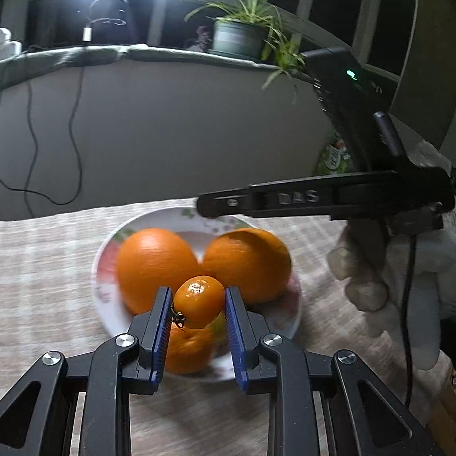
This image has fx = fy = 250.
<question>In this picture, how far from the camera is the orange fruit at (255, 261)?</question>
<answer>roughly 16.6 centimeters</answer>
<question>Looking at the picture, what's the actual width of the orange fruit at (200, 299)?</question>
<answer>roughly 2.3 centimeters</answer>
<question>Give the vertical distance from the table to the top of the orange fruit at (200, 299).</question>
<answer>roughly 9.7 centimeters</answer>
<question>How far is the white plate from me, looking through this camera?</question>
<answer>roughly 18.9 centimeters</answer>
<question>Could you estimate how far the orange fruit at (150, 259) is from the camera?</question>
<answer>roughly 16.0 centimeters</answer>
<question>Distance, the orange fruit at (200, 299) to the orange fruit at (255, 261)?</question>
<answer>roughly 6.9 centimeters</answer>
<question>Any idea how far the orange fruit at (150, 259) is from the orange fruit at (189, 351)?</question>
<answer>roughly 6.5 centimeters</answer>
